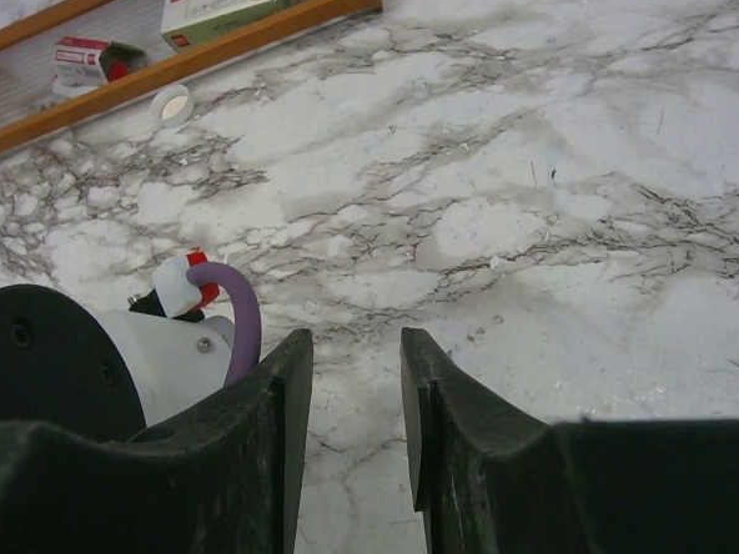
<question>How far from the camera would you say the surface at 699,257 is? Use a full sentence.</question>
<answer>The surface at 699,257 appears at a camera distance of 26.3cm.</answer>
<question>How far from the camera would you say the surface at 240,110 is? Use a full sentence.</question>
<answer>The surface at 240,110 appears at a camera distance of 42.3cm.</answer>
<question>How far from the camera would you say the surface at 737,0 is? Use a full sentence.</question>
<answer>The surface at 737,0 appears at a camera distance of 31.6cm.</answer>
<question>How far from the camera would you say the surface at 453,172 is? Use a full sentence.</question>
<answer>The surface at 453,172 appears at a camera distance of 33.2cm.</answer>
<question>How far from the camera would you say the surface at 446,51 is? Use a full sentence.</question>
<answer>The surface at 446,51 appears at a camera distance of 37.6cm.</answer>
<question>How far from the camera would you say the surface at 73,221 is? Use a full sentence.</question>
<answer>The surface at 73,221 appears at a camera distance of 43.5cm.</answer>
